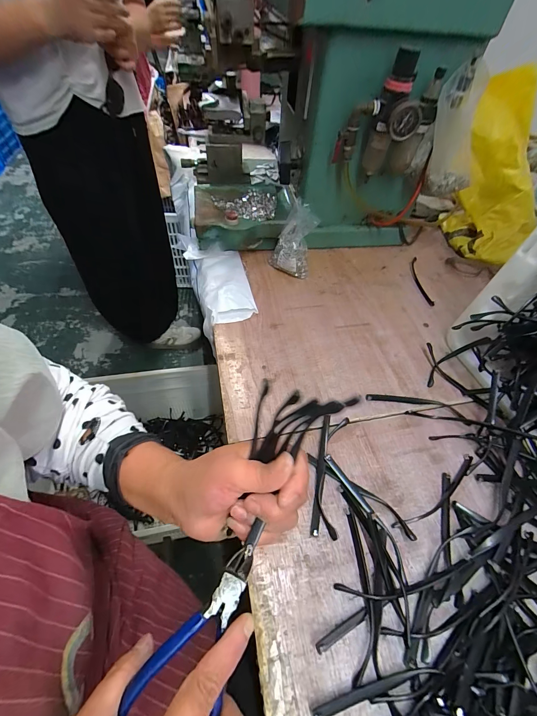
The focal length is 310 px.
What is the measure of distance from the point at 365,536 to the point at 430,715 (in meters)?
0.125

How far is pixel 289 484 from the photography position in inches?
8.31

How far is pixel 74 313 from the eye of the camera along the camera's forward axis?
4.814 feet

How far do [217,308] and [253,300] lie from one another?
0.063m

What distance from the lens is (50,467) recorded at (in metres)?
0.271

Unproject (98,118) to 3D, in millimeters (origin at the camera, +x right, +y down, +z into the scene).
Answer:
(-382, -538, 696)

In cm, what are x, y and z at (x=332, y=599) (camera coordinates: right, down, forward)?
(6.0, 22.8, 29.2)

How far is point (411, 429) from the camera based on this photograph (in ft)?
1.319

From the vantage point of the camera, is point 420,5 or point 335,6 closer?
point 335,6

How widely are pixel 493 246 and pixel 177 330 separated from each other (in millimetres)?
1101

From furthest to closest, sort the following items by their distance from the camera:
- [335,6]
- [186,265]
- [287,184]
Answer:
[186,265]
[287,184]
[335,6]

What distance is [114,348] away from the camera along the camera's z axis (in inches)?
54.20

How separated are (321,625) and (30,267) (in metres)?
2.028

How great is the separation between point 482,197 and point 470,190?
29 mm

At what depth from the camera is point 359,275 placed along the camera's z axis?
59.5 cm

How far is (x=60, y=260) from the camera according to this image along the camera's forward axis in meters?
1.674

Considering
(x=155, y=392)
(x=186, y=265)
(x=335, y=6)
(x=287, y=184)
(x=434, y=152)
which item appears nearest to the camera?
(x=335, y=6)

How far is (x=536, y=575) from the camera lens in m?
0.316

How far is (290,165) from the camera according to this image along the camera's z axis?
592 mm

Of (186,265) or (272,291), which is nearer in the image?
(272,291)

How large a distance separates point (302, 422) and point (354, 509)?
18.8 cm

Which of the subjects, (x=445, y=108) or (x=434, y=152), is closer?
(x=445, y=108)

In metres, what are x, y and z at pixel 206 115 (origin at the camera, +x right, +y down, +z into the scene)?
(-0.116, -0.453, 0.578)
